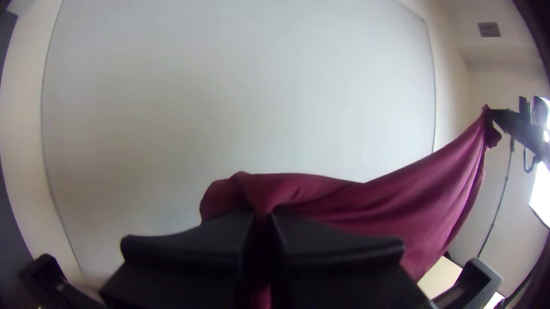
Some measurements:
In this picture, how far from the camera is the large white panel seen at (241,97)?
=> The large white panel seen at (241,97) appears at a camera distance of 51.2 cm.
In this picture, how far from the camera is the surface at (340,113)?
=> The surface at (340,113) appears at a camera distance of 61.6 cm.
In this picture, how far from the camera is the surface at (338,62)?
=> The surface at (338,62) appears at a camera distance of 57.5 cm.
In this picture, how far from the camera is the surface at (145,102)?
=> The surface at (145,102) appears at a camera distance of 43.3 cm.
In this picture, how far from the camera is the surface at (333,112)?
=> The surface at (333,112) appears at a camera distance of 60.7 cm.
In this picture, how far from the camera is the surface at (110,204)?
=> The surface at (110,204) appears at a camera distance of 45.6 cm.
